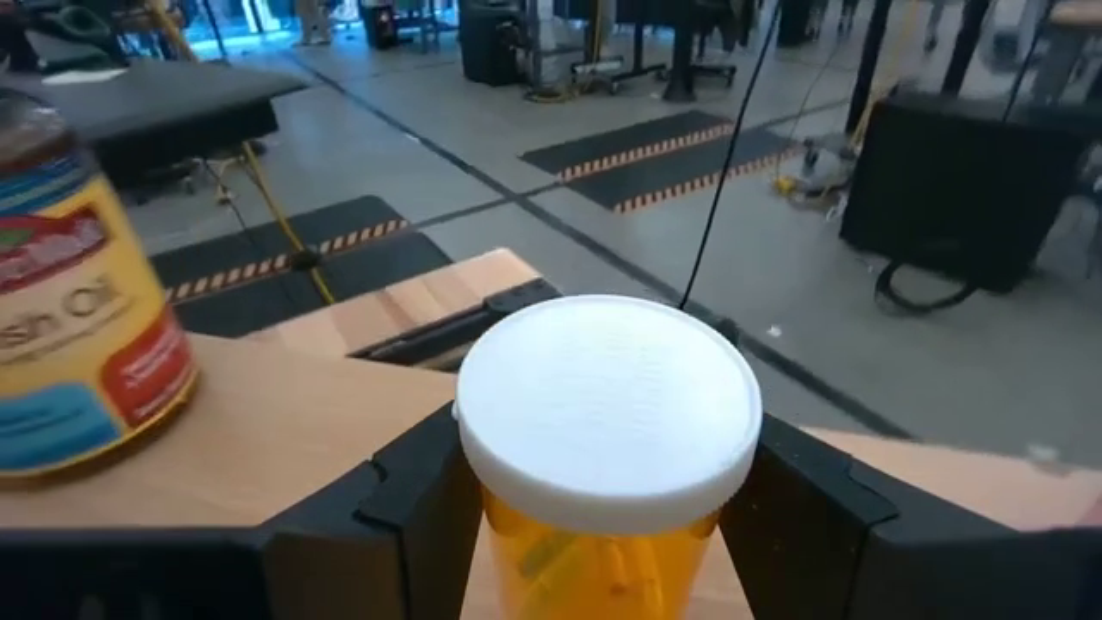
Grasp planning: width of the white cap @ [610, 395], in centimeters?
approx. 4.3 centimeters
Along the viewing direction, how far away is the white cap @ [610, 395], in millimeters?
approx. 82 millimeters
